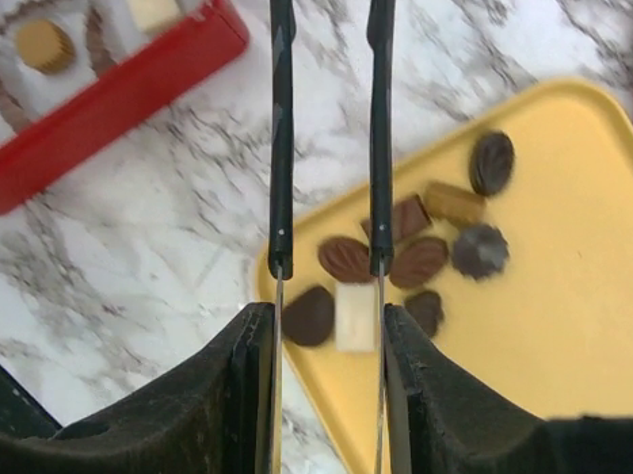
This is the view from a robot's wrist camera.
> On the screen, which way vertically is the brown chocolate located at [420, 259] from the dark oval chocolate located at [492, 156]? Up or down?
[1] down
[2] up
1
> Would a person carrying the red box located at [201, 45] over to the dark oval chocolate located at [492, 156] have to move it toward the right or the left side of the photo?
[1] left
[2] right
2
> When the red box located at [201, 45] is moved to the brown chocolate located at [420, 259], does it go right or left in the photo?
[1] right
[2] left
1
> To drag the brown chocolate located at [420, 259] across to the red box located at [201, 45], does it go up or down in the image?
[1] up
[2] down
1
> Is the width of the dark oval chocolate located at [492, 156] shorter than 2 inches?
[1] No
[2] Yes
2
